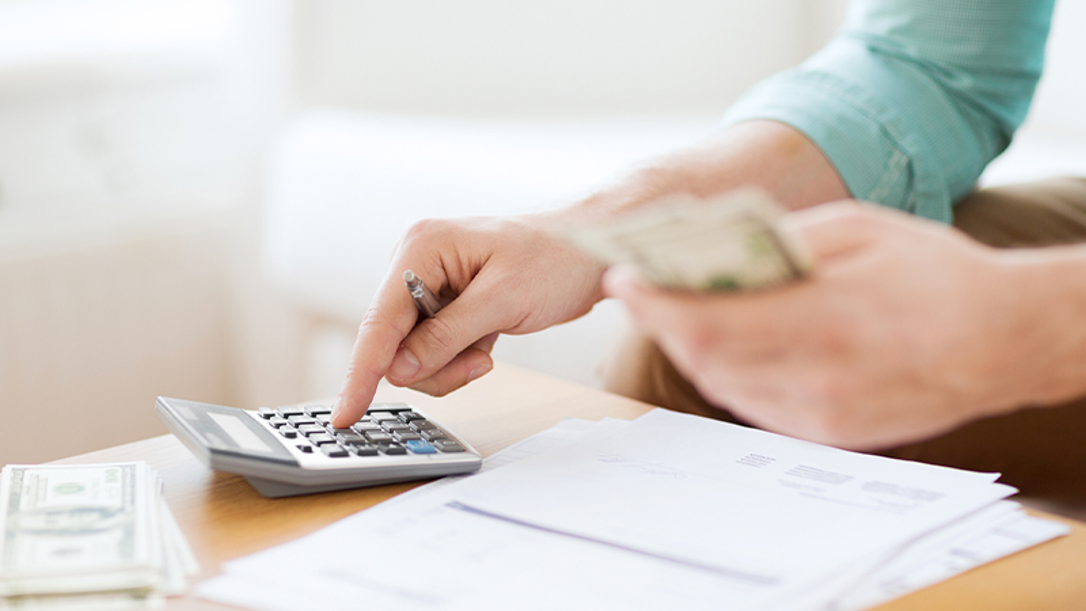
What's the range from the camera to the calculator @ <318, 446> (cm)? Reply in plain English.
Measured from the camera, the calculator @ <318, 446> is 77.9cm away.
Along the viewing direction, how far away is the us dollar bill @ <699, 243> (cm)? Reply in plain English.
The us dollar bill @ <699, 243> is at a depth of 59.3cm.
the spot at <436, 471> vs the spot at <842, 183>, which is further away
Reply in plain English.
Measured from the camera, the farther of the spot at <436, 471> and the spot at <842, 183> is the spot at <842, 183>.
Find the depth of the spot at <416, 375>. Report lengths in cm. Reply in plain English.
The distance between the lens and the spot at <416, 375> is 84.1cm.
